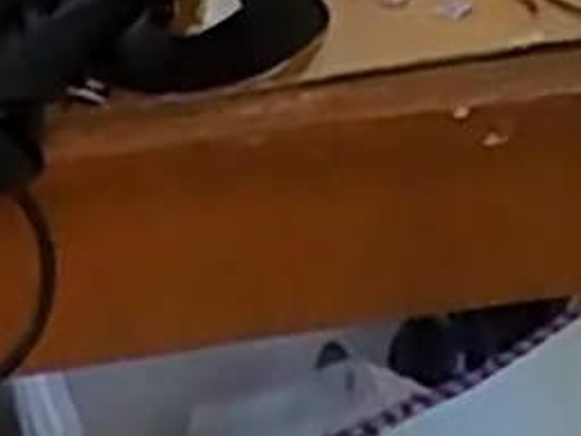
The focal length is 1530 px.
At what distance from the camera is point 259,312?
23.15 inches

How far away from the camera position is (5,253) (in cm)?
51.6

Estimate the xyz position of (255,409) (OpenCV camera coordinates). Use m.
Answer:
(-0.028, 0.155, 1.233)

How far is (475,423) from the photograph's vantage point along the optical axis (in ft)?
3.387

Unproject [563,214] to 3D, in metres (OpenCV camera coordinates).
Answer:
(0.103, -0.001, 0.579)

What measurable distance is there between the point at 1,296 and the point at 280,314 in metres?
0.118

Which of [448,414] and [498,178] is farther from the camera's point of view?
[448,414]

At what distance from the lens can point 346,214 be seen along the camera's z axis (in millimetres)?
564

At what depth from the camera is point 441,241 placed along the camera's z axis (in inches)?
22.75

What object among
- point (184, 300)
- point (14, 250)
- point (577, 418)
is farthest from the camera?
point (577, 418)

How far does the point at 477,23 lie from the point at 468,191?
0.062 meters

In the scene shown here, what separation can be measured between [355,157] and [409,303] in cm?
7.9

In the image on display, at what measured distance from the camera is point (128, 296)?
0.574 meters

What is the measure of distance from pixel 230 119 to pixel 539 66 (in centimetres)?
11.1

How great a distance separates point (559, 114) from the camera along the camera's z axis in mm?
554

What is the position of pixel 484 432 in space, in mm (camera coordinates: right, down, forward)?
(130, 144, 1031)

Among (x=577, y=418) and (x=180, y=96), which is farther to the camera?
(x=577, y=418)

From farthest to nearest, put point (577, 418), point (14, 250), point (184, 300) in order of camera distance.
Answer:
point (577, 418), point (184, 300), point (14, 250)

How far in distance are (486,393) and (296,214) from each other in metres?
0.508

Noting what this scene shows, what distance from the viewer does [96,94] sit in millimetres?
532

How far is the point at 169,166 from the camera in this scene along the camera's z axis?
1.759 feet

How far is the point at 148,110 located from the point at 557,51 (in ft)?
0.480
